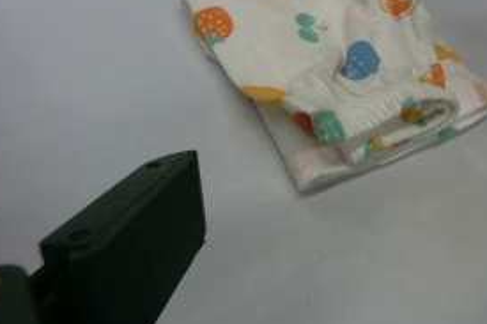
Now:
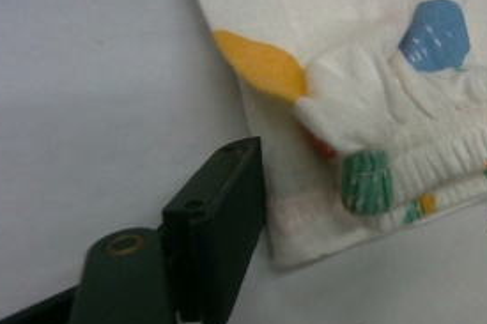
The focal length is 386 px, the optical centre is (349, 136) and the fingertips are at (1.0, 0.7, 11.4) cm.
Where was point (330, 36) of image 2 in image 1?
[297, 75]
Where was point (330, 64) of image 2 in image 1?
[297, 84]
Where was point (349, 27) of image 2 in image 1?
[307, 68]
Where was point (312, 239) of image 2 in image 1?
[313, 169]
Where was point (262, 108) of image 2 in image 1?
[272, 118]
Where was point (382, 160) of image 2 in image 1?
[332, 114]
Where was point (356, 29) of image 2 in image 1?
[311, 68]
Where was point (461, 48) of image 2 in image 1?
[375, 62]
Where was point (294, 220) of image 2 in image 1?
[301, 162]
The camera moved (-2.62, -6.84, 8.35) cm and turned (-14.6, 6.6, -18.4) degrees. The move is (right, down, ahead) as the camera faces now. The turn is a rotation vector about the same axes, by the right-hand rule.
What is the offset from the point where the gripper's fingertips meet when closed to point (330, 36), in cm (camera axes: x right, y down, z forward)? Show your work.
In image 1: (297, 75)
Lens distortion: small
With the camera's turn undone = (297, 75) rotated by (14.6, -6.6, 18.4) degrees = (286, -56)
Shift in y = -56 − 36 = -92 px
Pixels from centre = -56 − 136 = -192 px
Depth = (focal length × move down − pixels from centre × move ahead) ÷ shift = (386 × (-6.84) − (-192) × 8.35) ÷ (-92) = (-2640.24 − (-1603.2)) ÷ (-92) = -1037.04 ÷ (-92) = 11.3 cm
Right of the camera = (x − centre x) × depth ÷ focal length = (330 − 349) × 11.3 ÷ 386 = -0.6 cm
Down from the camera = (y − centre y) × depth ÷ focal length = (36 − 136) × 11.3 ÷ 386 = -2.9 cm
From the fingertips = (right, down, depth) − fingertips = (-0.6, -2.9, 11.3) − (1.0, 0.7, 11.4) = (-1.6, -3.6, -0.1) cm
Between the fingers? no
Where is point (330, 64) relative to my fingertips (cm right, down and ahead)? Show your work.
In image 1: (297, 84)
Lens distortion: small
With the camera's turn undone = (297, 84) rotated by (14.6, -6.6, 18.4) degrees = (283, -46)
Shift in y = -46 − 64 = -110 px
Pixels from centre = -46 − 136 = -182 px
Depth = (focal length × move down − pixels from centre × move ahead) ÷ shift = (386 × (-6.84) − (-182) × 8.35) ÷ (-110) = (-2640.24 − (-1519.7)) ÷ (-110) = -1120.54 ÷ (-110) = 10.2 cm
Right of the camera = (x − centre x) × depth ÷ focal length = (330 − 349) × 10.2 ÷ 386 = -0.5 cm
Down from the camera = (y − centre y) × depth ÷ focal length = (64 − 136) × 10.2 ÷ 386 = -1.9 cm
From the fingertips = (right, down, depth) − fingertips = (-0.5, -1.9, 10.2) − (1.0, 0.7, 11.4) = (-1.5, -2.6, -1.2) cm
Between the fingers? no
